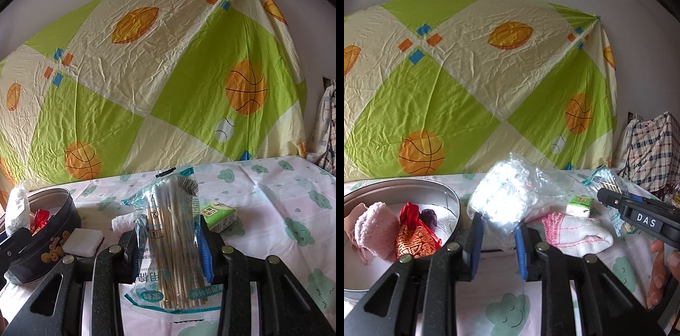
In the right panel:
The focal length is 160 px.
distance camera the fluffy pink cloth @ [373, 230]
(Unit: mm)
129 mm

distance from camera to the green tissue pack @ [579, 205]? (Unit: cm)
29 cm

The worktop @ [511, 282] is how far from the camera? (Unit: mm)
157 mm

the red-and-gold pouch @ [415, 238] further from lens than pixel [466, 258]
yes

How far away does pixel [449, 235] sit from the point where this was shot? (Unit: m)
0.22 m

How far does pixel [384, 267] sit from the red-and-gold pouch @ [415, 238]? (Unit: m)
0.08 m

